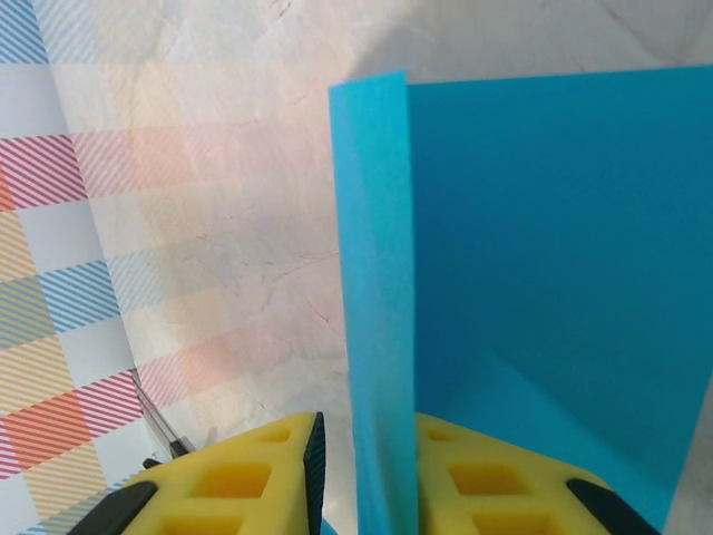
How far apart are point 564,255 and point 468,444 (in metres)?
0.040

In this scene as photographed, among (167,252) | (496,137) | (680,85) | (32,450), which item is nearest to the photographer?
(680,85)

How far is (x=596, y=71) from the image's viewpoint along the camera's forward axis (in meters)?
0.076

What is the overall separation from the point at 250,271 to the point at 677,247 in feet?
0.582

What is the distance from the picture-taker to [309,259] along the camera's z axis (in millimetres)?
169

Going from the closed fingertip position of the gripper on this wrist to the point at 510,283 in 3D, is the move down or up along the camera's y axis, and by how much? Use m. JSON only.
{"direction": "up", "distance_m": 0.032}

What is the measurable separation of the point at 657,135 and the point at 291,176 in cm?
11.8

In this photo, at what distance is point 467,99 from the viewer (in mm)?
94

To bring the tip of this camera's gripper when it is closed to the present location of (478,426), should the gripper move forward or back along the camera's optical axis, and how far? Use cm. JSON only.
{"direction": "forward", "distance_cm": 2.2}

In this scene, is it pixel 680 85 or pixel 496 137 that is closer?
pixel 680 85

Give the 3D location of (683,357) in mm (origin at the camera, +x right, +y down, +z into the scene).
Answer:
(58, 15, 75)

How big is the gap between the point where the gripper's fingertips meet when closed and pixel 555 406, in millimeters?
44

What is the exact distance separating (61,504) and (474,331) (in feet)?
2.499

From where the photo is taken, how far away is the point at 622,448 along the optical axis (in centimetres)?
8.8

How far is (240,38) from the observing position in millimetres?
164

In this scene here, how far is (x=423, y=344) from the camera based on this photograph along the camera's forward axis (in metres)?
0.122

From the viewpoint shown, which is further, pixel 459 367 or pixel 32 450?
pixel 32 450

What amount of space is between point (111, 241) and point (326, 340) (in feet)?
1.359

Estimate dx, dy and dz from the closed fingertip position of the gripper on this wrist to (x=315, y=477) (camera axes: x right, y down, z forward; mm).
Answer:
(-8, 5, -10)

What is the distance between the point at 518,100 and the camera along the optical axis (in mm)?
85

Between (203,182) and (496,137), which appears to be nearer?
(496,137)

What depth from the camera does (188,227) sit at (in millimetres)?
270

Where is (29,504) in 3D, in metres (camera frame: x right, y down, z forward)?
(-0.447, 0.327, 0.603)

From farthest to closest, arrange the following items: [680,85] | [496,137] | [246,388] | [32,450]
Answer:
[32,450]
[246,388]
[496,137]
[680,85]

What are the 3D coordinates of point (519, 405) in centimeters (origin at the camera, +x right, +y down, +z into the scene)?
(4.0, 3.2, 10.3)

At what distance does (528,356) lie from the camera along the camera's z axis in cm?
9.7

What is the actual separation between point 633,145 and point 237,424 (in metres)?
0.291
